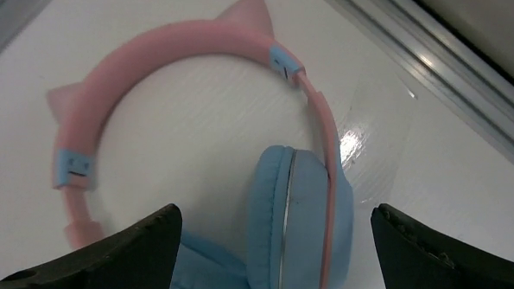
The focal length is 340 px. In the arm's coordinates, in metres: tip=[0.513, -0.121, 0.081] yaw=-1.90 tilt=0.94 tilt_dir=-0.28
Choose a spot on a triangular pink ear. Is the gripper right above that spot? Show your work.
Triangular pink ear: at (248, 12)
Spot straight below the gripper: (278, 209)
Gap right in the picture ≈ -0.027 m
Gap up in the picture ≈ 0.140 m
Picture right, in the arm's axes = (cos(yaw), sin(yaw)) = (cos(-1.90), sin(-1.90)) = (-0.323, -0.946)
Picture up, in the arm's axes = (-sin(yaw), cos(yaw)) = (0.946, -0.323)
Move = gap right * picture right + gap up * picture up = -0.027 * (-0.323, -0.946) + 0.140 * (0.946, -0.323) = (0.141, -0.020) m
New position = tip + move = (0.513, -0.121) + (0.141, -0.020) = (0.654, -0.141) m
Length of the move = sqrt(0.141^2 + (-0.020)^2) = 0.142 m
Lined up (within 0.02 m)? 0.142 >= 0.02, so no
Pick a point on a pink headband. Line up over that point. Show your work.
Pink headband: at (164, 45)
Spot straight below the gripper: (278, 209)
Gap right in the picture ≈ -0.085 m
Gap up in the picture ≈ 0.112 m
Picture right, in the arm's axes = (cos(yaw), sin(yaw)) = (cos(-1.90), sin(-1.90)) = (-0.323, -0.946)
Picture up, in the arm's axes = (-sin(yaw), cos(yaw)) = (0.946, -0.323)
Move = gap right * picture right + gap up * picture up = -0.085 * (-0.323, -0.946) + 0.112 * (0.946, -0.323) = (0.133, 0.044) m
New position = tip + move = (0.513, -0.121) + (0.133, 0.044) = (0.646, -0.077) m
Length of the move = sqrt(0.133^2 + 0.044^2) = 0.140 m
Lined up to begin with (within 0.02 m)? 0.140 >= 0.02, so no
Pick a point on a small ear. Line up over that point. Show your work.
Small ear: at (58, 97)
Spot straight below the gripper: (278, 209)
Gap right in the picture ≈ -0.169 m
Gap up in the picture ≈ 0.079 m
Picture right, in the arm's axes = (cos(yaw), sin(yaw)) = (cos(-1.90), sin(-1.90)) = (-0.323, -0.946)
Picture up, in the arm's axes = (-sin(yaw), cos(yaw)) = (0.946, -0.323)
Move = gap right * picture right + gap up * picture up = -0.169 * (-0.323, -0.946) + 0.079 * (0.946, -0.323) = (0.129, 0.134) m
New position = tip + move = (0.513, -0.121) + (0.129, 0.134) = (0.642, 0.013) m
Length of the move = sqrt(0.129^2 + 0.134^2) = 0.186 m
Lined up to begin with (within 0.02 m)? 0.186 >= 0.02, so no
